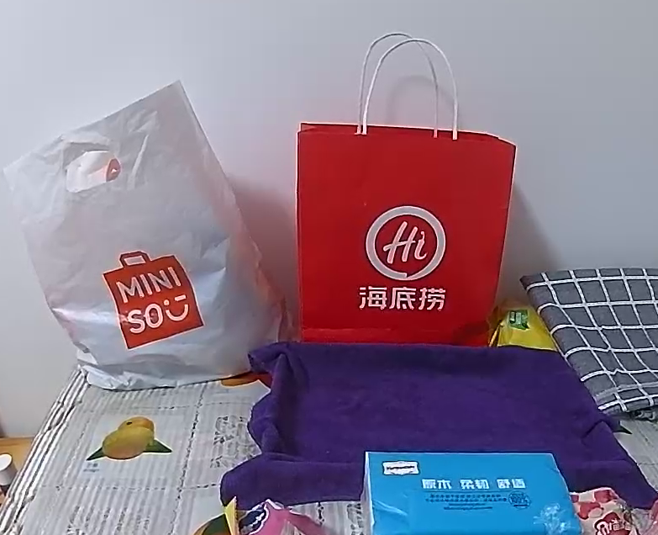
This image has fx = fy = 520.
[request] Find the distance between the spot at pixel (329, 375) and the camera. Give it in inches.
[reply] approx. 22.2 in
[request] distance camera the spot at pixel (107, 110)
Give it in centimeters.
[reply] approx. 59.5 cm
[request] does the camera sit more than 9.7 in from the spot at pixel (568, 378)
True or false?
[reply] true
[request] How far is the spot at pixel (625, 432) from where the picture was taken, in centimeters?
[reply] approx. 48.1 cm
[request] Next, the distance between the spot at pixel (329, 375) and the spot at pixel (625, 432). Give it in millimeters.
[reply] approx. 342 mm
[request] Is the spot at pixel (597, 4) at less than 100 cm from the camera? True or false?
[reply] true
